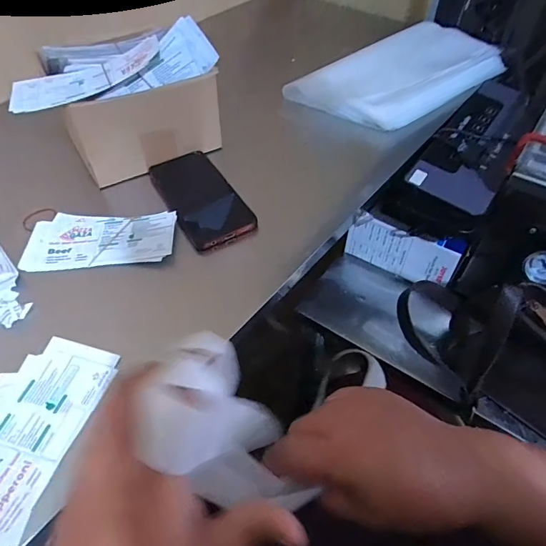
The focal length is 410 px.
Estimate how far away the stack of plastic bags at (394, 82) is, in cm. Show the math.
Opposite edges: (283, 96), (504, 65)
Actual span ≈ 36.4 cm
Span in pixels = √((504 − 283)² + (96 − 65)²) = 223 px
Depth = focal length × actual span ÷ span in pixels = 410 × 36.4 ÷ 223 = 66.9 cm
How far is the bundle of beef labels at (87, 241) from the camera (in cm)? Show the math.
Opposite edges: (26, 243), (173, 241)
Actual span ≈ 16.3 cm
Span in pixels = √((173 − 26)² + (243 − 241)²) = 147 px
Depth = focal length × actual span ÷ span in pixels = 410 × 16.3 ÷ 147 = 45.5 cm
